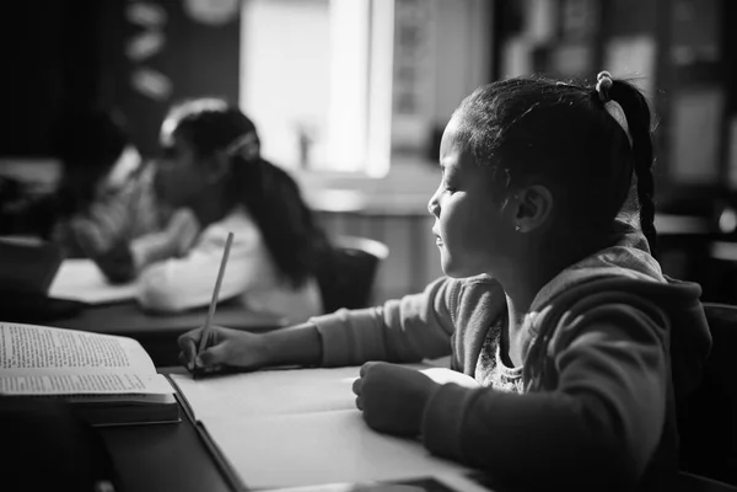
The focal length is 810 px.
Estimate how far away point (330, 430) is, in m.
0.697
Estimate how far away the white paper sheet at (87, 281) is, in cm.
170.1
